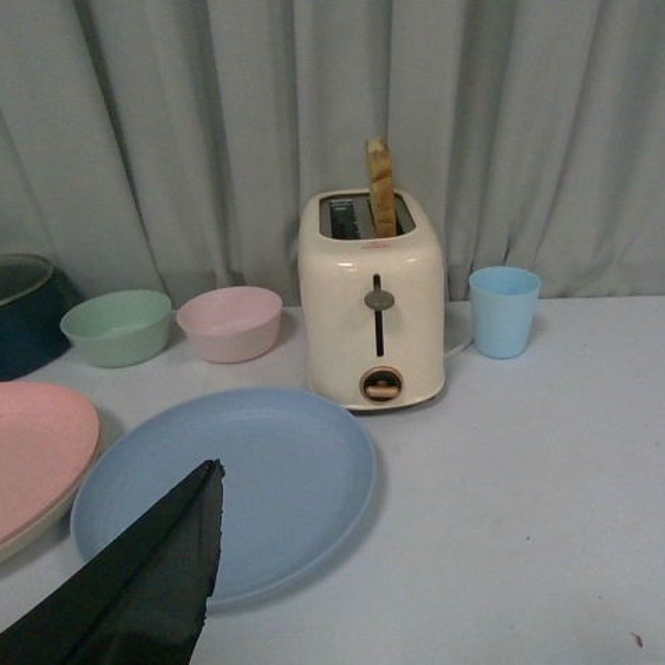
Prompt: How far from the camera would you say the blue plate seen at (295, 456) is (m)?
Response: ~0.480 m

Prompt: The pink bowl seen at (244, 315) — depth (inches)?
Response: ~26.6 in

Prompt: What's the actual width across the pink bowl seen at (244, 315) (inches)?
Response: ~4.5 in

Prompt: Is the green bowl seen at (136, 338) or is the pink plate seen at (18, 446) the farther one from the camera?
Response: the green bowl

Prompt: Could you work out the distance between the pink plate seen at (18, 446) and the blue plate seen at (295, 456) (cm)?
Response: ~25.5 cm

